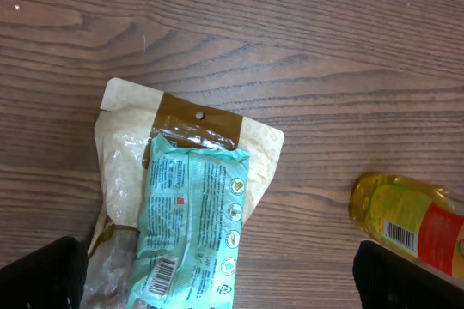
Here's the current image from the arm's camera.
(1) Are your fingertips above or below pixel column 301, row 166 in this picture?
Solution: Below.
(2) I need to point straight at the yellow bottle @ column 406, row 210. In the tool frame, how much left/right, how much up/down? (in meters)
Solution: Right by 0.153m, down by 0.066m.
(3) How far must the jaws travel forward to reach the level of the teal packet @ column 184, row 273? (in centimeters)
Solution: About 7.0cm.
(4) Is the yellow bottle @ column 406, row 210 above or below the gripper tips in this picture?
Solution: Above.
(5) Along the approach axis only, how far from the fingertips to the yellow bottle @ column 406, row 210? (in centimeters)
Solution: About 11.0cm.
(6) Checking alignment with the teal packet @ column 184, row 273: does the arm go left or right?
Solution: Left.
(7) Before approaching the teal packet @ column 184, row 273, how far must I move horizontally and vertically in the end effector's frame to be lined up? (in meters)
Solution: Left by 0.022m, down by 0.090m.
